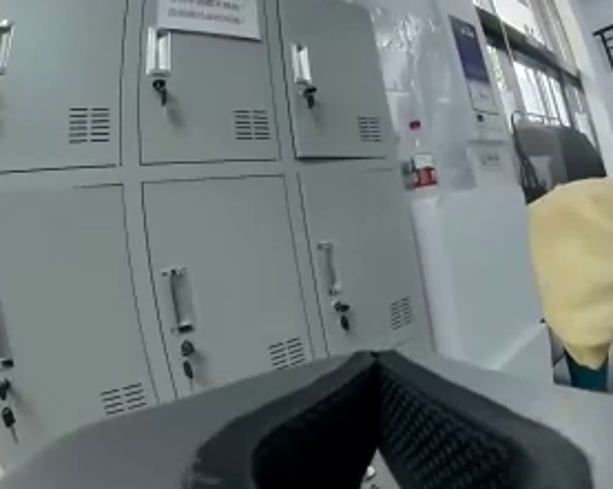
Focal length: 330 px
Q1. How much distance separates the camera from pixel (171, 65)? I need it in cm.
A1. 56.9 centimeters.

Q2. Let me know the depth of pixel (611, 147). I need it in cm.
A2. 344.2 centimeters.

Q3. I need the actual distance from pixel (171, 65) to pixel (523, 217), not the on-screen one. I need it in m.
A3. 1.106 meters.

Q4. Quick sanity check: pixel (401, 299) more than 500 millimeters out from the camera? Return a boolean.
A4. True

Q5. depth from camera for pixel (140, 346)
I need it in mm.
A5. 536 millimeters.

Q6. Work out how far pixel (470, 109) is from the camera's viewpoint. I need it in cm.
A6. 168.3 centimeters.

